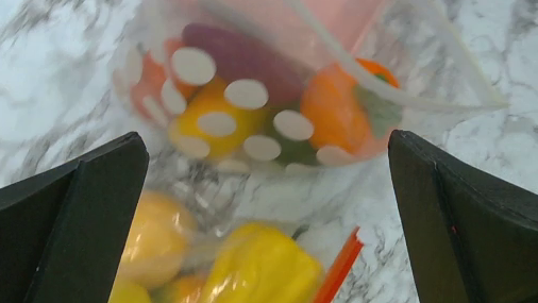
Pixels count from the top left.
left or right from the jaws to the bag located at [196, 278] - left
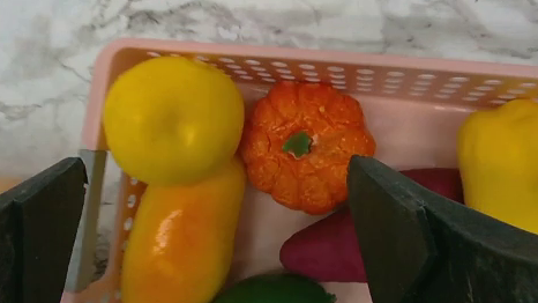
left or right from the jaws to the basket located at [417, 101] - right
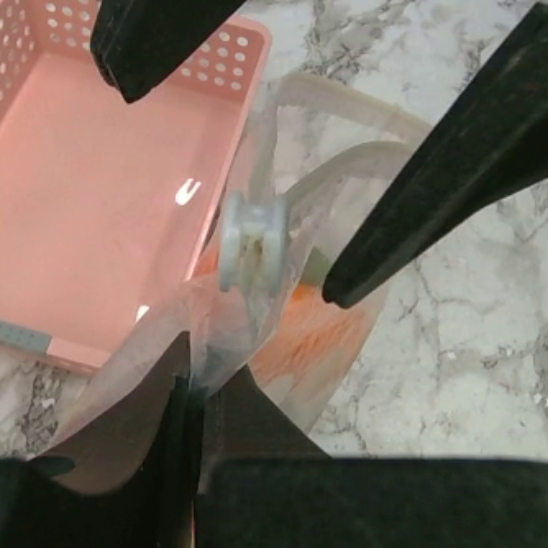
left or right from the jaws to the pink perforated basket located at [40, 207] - left
